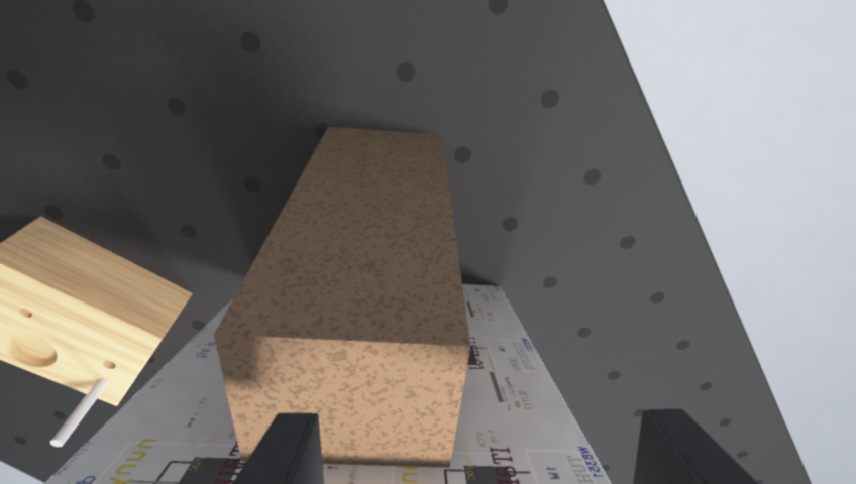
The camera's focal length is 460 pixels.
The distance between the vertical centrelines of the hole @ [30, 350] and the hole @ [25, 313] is 0.030 meters.
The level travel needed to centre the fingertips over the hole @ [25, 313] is 0.245 meters.
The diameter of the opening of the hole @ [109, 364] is 0.007 meters.
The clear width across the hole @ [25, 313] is 0.007 meters.
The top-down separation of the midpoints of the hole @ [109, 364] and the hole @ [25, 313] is 0.051 meters.
